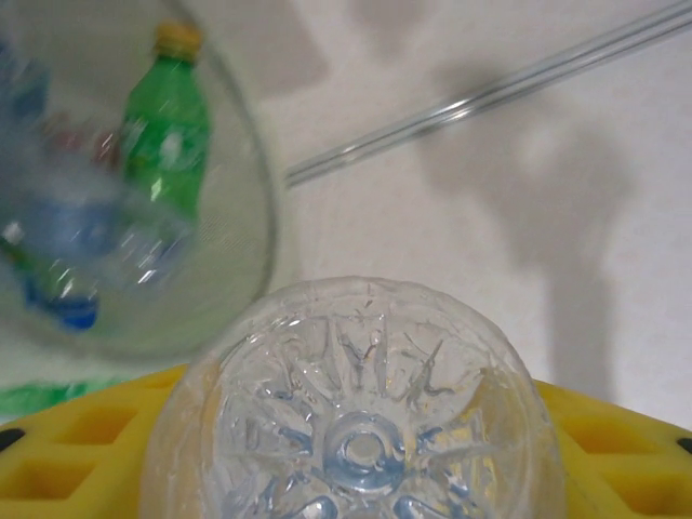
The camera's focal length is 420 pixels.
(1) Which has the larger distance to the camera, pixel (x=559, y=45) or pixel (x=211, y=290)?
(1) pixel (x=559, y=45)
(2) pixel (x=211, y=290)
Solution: 1
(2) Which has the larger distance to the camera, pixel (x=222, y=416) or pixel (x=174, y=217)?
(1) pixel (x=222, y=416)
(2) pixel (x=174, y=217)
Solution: 2
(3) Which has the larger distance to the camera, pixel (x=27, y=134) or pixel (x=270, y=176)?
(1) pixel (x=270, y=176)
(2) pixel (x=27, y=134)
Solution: 1
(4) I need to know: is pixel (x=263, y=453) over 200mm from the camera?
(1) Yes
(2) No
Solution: 2
